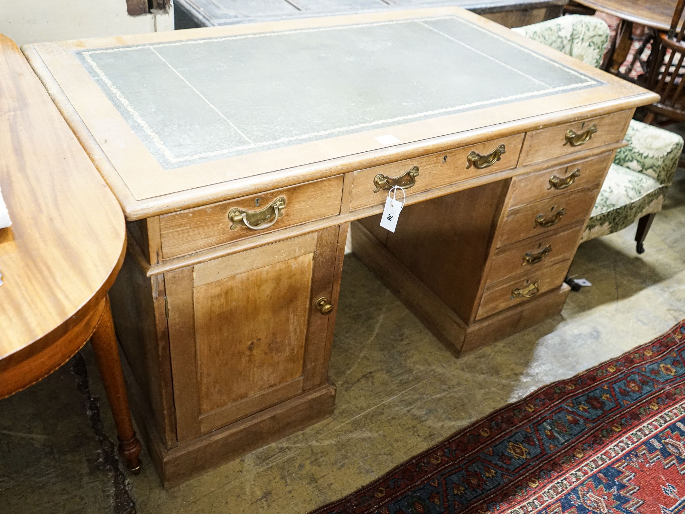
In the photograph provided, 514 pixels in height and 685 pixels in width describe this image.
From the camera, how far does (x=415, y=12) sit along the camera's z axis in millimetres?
2163

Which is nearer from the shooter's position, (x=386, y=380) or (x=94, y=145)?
(x=94, y=145)

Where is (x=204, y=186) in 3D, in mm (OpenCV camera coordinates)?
(-264, -134, 1120)

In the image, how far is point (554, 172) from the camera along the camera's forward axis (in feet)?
5.85

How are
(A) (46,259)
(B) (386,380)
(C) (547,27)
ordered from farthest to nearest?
(C) (547,27)
(B) (386,380)
(A) (46,259)

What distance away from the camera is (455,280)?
2038 mm

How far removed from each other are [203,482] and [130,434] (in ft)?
0.83

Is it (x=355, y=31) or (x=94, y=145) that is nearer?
(x=94, y=145)

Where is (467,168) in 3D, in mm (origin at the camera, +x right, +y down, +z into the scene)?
(323, -229, 1529)

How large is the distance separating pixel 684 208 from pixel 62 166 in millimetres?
3076

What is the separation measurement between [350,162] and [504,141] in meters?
0.51

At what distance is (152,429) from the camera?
1.59 meters

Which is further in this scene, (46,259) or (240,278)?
(240,278)

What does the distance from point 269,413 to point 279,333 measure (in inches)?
11.6

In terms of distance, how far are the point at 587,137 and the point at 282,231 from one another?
3.26 ft

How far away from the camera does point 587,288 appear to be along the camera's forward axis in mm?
2523

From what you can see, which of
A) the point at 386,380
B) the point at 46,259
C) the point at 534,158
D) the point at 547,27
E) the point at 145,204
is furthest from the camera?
the point at 547,27

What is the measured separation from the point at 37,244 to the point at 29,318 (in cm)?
16

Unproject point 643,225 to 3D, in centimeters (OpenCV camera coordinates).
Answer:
(134, -14, 265)

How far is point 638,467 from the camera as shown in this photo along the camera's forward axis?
5.84 ft

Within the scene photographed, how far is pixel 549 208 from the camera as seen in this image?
74.8 inches

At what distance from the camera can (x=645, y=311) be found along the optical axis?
95.1 inches

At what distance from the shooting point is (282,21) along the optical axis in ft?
6.31
